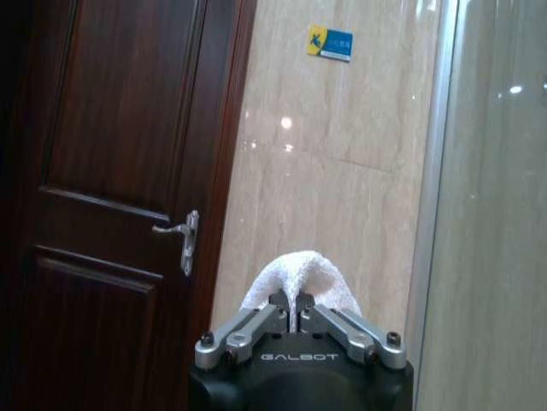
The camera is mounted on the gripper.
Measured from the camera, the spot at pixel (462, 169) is 710 millimeters away.
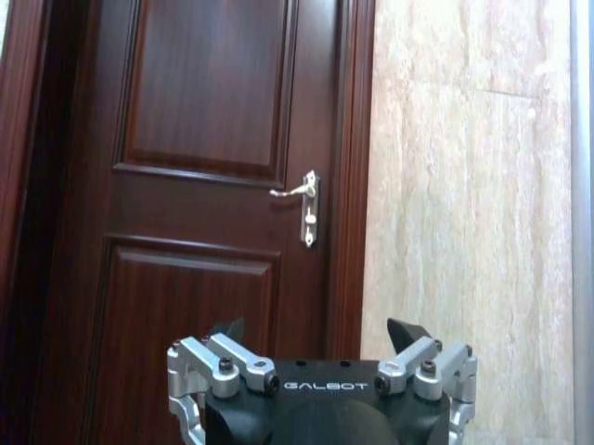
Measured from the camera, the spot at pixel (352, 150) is 684 millimeters away.
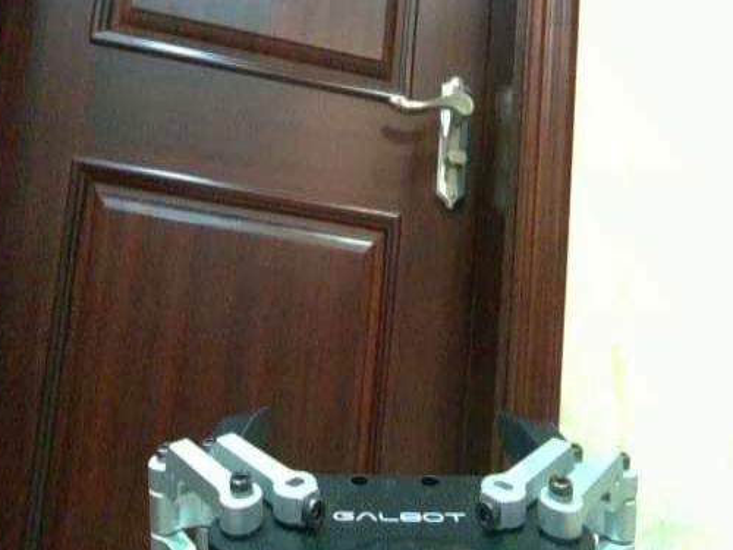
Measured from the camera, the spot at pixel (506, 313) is 586 millimeters away.
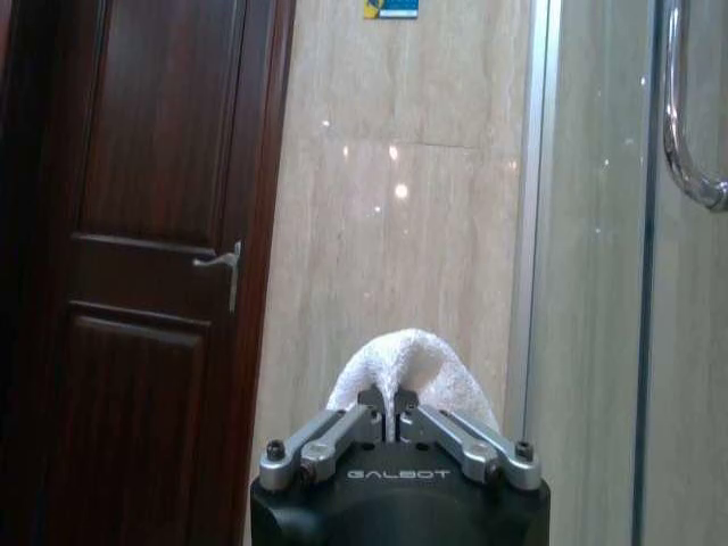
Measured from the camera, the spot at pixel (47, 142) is 1010 millimeters away.
